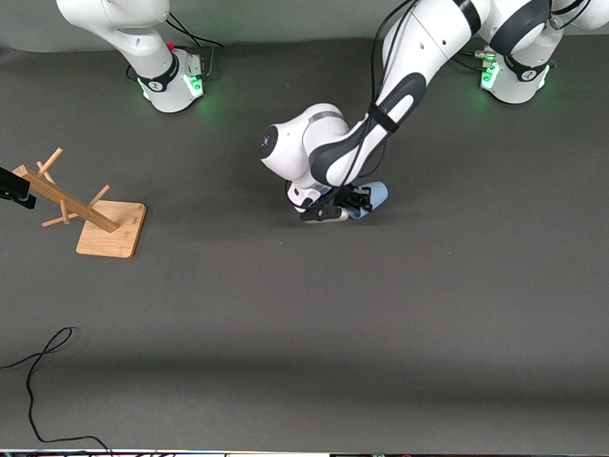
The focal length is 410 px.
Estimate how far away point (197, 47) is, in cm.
134.7
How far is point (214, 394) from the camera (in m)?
0.98
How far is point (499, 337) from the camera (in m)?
1.00
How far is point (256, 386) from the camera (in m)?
0.98
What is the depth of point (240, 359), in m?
1.00
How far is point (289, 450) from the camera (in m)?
0.94
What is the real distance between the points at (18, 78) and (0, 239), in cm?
56.6
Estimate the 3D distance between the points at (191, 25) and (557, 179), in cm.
118.8
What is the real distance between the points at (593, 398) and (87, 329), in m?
1.22
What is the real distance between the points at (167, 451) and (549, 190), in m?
1.16
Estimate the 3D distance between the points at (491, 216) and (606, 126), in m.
0.45
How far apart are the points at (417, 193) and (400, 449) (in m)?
0.63
